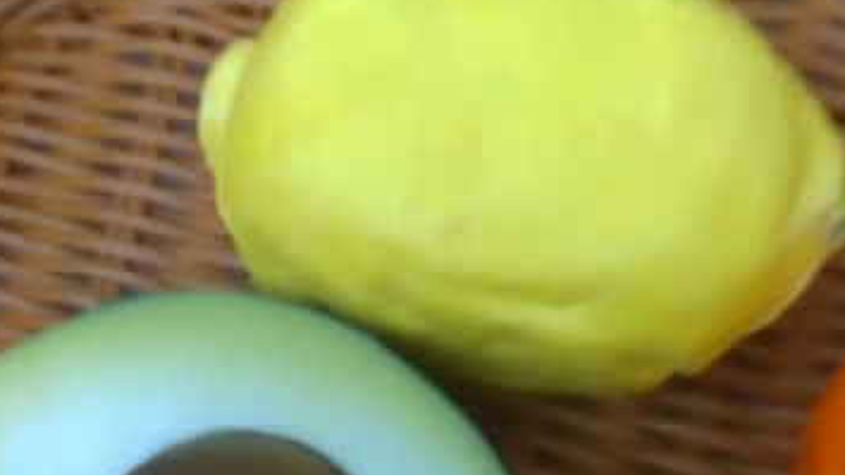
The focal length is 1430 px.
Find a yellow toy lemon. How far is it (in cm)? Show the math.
Location: (502, 144)
Endpoints: (261, 38), (810, 279)
Size in the image = √((810 - 261)² + (279 - 38)²) = 600 px
Real size ≈ 7.6 cm
Depth = focal length · real size / size in the image = 1430 · 7.6 / 600 = 18.1 cm
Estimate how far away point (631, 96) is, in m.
0.17
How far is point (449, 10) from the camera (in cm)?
17.5
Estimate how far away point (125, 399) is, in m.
0.18
